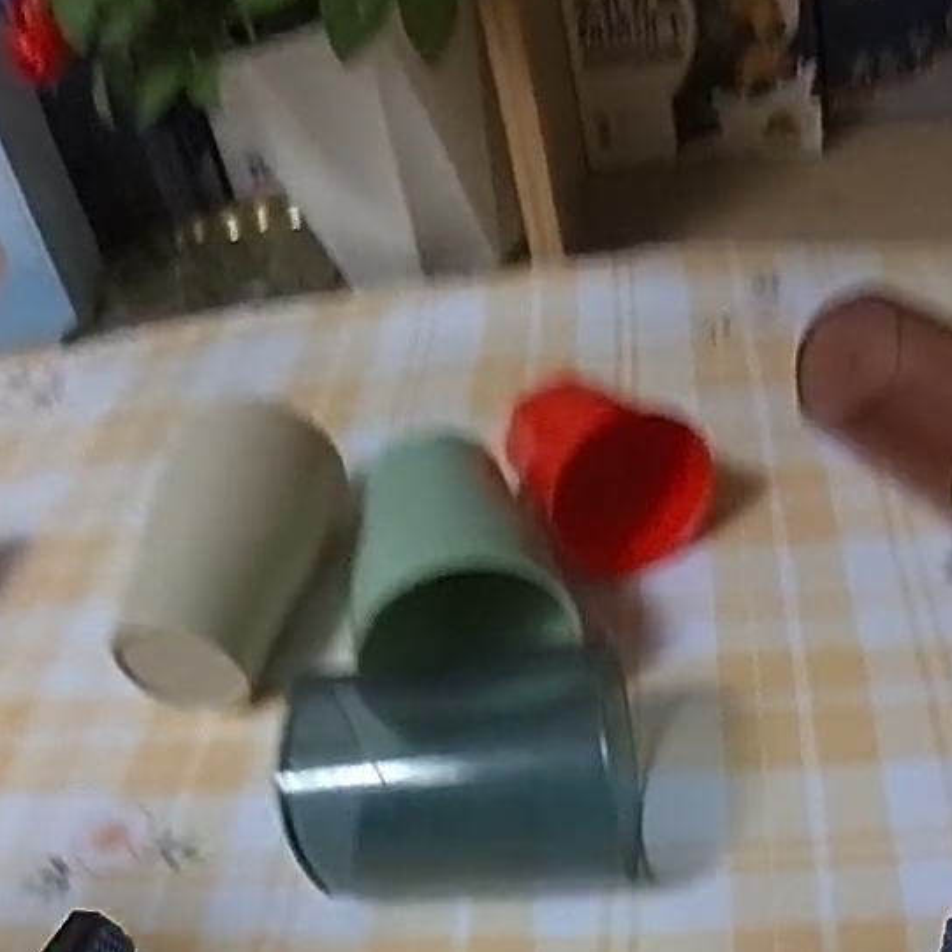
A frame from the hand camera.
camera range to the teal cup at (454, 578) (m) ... 0.338
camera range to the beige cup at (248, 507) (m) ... 0.378
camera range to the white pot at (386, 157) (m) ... 0.544
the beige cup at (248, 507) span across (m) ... 0.065
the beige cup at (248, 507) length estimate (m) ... 0.118
